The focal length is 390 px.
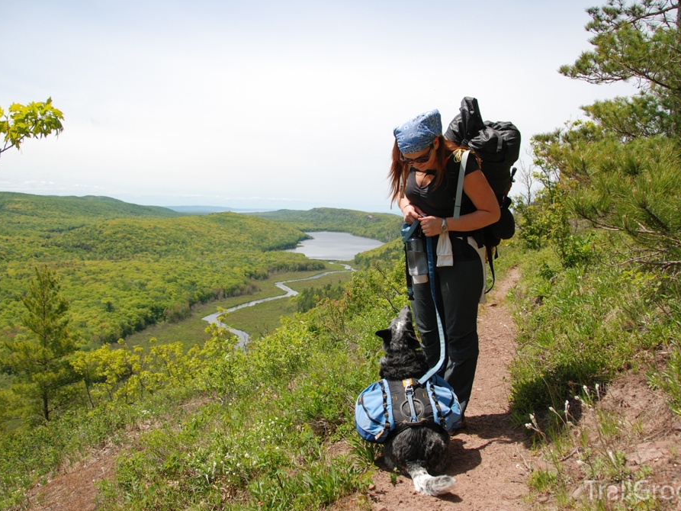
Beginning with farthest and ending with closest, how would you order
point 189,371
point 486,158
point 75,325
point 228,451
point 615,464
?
point 75,325
point 189,371
point 228,451
point 486,158
point 615,464

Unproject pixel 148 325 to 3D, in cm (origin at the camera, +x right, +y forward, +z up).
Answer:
(-3565, 7238, -1294)

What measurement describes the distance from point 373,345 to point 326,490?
2.16 m

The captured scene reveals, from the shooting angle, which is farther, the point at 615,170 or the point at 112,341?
the point at 112,341

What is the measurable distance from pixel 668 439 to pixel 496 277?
20.5 feet

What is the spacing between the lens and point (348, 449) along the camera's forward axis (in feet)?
8.98

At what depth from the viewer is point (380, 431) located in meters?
2.27

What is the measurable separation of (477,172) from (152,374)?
24.2 metres

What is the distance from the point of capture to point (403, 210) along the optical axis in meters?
2.57

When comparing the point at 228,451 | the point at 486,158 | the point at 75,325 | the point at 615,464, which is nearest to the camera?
the point at 615,464

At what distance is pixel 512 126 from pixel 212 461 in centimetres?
306

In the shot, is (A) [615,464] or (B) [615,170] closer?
(A) [615,464]

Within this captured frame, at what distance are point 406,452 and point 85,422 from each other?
33.3ft

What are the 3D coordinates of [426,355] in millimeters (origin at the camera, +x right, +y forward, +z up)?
(582, 2644, -671)

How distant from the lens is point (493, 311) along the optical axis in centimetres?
553

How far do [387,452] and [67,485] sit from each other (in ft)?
15.5

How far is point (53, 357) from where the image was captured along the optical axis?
82.4 feet

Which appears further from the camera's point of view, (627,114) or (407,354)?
(627,114)

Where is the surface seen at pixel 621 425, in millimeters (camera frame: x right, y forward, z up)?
(1491, 2081, -902)

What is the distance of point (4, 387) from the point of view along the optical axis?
46476mm

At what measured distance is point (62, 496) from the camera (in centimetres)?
442

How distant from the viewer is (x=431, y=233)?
2.31m

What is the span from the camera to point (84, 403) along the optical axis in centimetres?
2666
